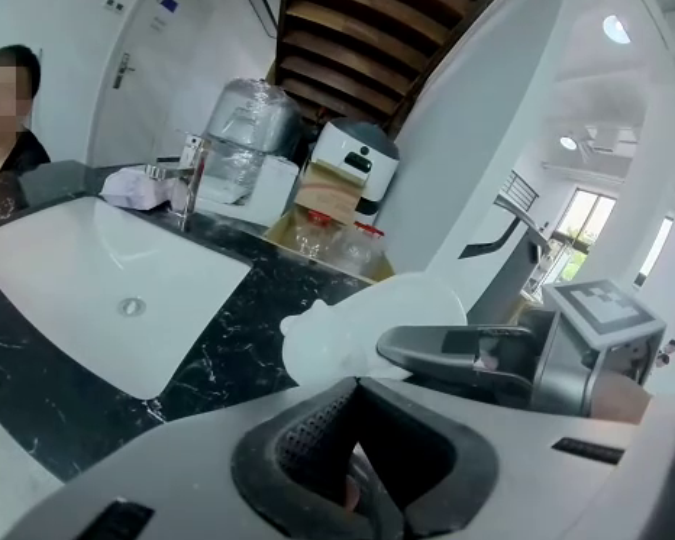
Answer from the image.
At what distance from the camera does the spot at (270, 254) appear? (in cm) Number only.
46.6
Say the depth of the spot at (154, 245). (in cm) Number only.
32.4
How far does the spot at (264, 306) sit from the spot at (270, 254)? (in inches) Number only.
7.0
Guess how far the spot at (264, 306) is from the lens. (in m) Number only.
0.317
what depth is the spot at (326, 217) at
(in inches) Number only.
41.3
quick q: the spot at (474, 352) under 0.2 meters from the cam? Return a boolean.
True
